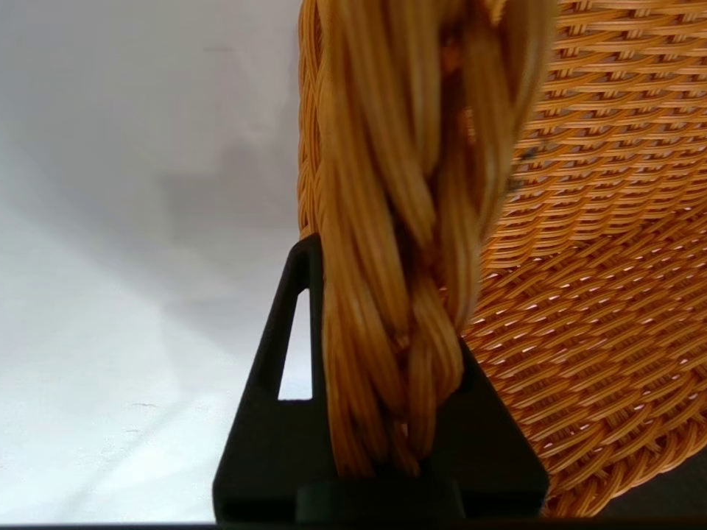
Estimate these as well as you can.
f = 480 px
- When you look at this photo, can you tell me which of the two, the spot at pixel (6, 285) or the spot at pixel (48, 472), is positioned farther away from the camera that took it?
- the spot at pixel (48, 472)
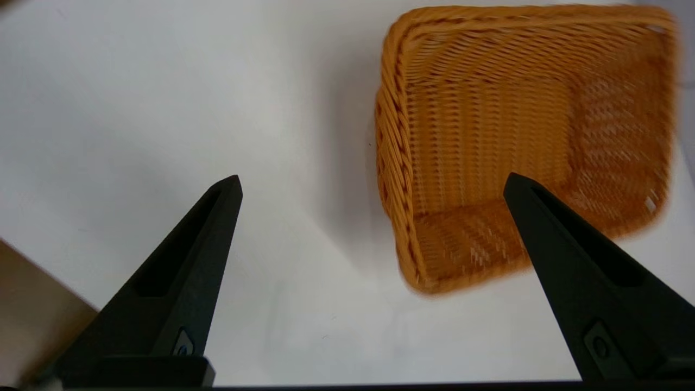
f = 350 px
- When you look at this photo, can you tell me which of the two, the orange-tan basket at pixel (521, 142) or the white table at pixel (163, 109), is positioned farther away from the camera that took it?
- the orange-tan basket
